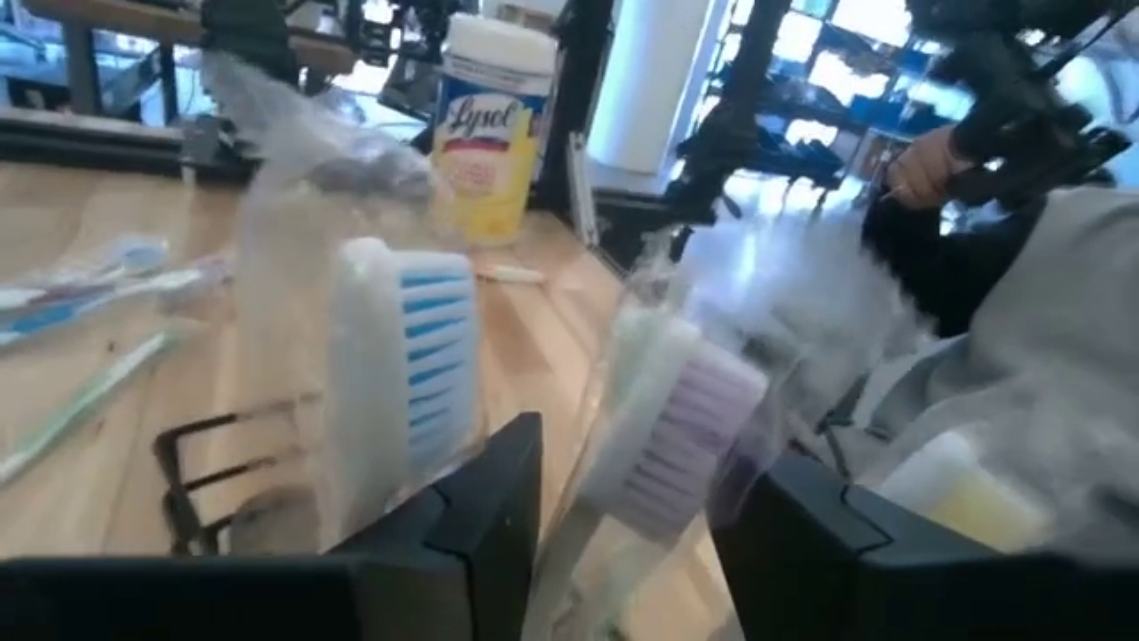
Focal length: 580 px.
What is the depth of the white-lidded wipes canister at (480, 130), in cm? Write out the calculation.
Actual span ≈ 10.4 cm
Endpoints: (434, 121), (539, 143)
Span in pixels = √((539 − 434)² + (143 − 121)²) = 107 px
Distance from the camera = focal length × actual span / span in pixels = 580 × 10.4 / 107 = 56.4 cm
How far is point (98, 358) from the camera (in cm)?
33.2
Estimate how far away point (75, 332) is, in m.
0.35
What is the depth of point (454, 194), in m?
0.58
